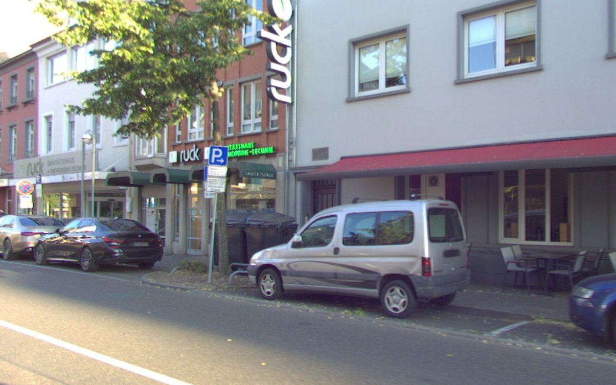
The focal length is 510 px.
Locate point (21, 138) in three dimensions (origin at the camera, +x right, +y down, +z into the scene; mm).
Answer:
(-15449, -2859, 29989)

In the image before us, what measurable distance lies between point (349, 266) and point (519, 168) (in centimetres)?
361

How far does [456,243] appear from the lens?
7826 millimetres

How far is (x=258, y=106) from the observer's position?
57.1ft

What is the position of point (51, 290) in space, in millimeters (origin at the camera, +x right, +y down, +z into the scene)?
(-4911, 1857, 10513)

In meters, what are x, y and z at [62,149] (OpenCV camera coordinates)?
(-11.78, -2.04, 26.46)

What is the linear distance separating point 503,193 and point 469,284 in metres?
3.94

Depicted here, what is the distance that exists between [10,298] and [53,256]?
6271 mm

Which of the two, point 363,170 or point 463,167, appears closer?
point 463,167

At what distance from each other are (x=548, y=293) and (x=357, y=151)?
21.1 feet

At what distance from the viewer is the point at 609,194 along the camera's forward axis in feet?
30.9

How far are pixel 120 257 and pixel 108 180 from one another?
7491mm

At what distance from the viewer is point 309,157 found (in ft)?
49.6

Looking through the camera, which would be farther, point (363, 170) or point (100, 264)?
point (100, 264)

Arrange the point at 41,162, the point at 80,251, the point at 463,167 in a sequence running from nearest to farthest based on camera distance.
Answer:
the point at 463,167, the point at 80,251, the point at 41,162

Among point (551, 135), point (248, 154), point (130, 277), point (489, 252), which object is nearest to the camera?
point (551, 135)

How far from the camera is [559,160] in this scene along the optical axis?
329 inches

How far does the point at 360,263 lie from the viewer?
793 centimetres

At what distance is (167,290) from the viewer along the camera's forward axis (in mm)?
10980

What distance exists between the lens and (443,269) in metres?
7.52

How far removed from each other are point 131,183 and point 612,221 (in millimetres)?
17301

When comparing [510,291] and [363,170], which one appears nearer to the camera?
[510,291]

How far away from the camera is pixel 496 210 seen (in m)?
11.1
